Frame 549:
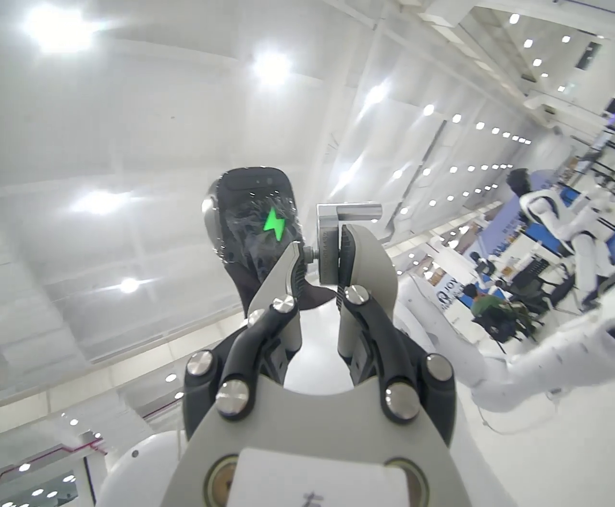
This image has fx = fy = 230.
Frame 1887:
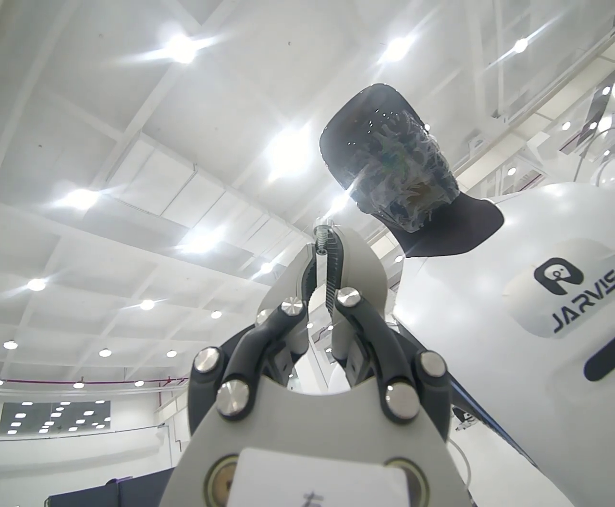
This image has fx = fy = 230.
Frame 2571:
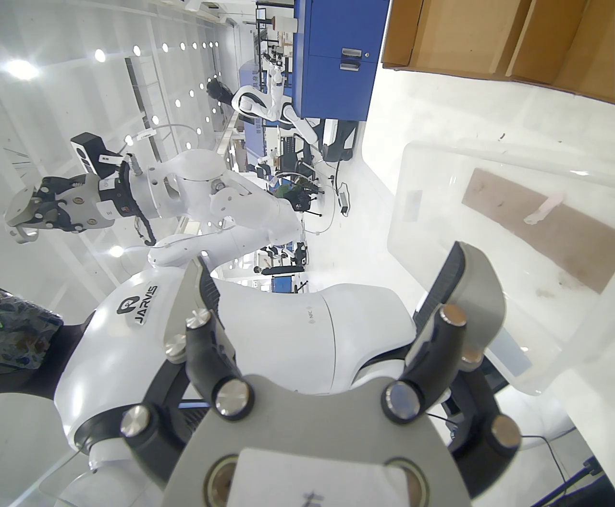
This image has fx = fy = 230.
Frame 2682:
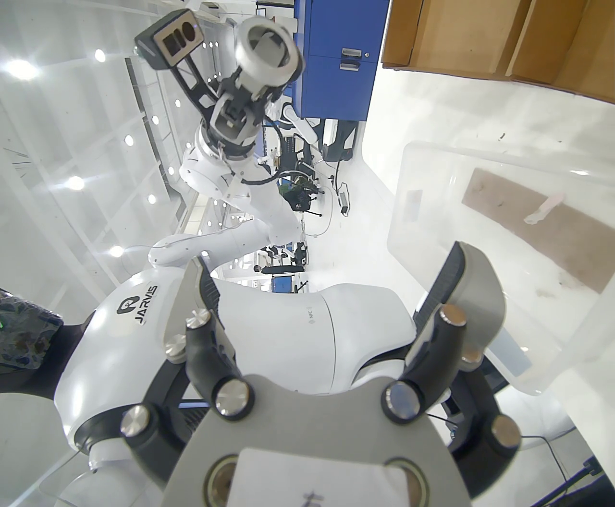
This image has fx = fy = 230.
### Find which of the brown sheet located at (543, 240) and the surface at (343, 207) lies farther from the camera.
The surface at (343, 207) is more distant.

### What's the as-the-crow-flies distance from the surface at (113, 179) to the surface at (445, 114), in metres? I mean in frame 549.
That's roughly 6.63 meters.

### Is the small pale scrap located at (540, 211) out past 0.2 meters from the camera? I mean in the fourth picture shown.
Yes

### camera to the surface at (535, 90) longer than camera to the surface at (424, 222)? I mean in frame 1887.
Yes

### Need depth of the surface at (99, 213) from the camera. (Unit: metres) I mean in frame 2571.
Maybe 0.30 meters.

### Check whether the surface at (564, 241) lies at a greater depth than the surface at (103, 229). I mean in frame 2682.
No

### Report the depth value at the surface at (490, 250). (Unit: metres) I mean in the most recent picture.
Close to 0.33 meters.

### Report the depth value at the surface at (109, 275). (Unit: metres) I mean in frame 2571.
3.85 meters, roughly.

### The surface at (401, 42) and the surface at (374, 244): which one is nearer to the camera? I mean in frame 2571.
The surface at (401, 42) is nearer the lens.

